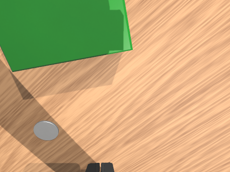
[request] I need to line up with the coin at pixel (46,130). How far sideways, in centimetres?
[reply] 5.9 centimetres to the left.
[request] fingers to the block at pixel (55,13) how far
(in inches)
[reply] Approximately 3.5 inches.
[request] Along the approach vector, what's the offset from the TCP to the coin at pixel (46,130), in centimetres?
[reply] Approximately 7.5 centimetres.
